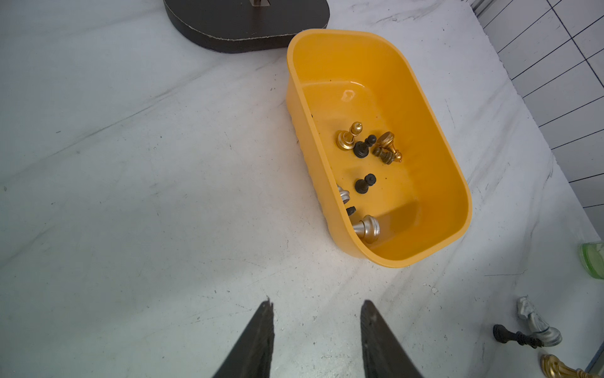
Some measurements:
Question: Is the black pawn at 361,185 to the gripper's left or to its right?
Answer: I'd say right.

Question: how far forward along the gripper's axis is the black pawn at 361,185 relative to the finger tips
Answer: That'd be 16.2 cm.

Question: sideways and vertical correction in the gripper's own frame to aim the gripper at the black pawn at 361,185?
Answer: Move 6.1 cm right and 2.1 cm down.

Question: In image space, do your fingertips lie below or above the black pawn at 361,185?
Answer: The fingertips appear below the black pawn at 361,185 in the image.

